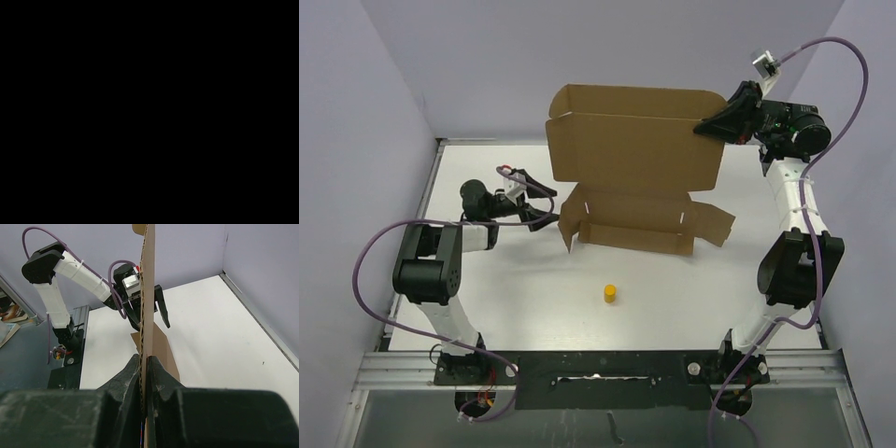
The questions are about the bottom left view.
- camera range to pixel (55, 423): 3cm
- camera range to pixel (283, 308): 59cm
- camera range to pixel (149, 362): 12cm
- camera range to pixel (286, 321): 59cm
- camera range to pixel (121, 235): 78cm
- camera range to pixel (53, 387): 69cm
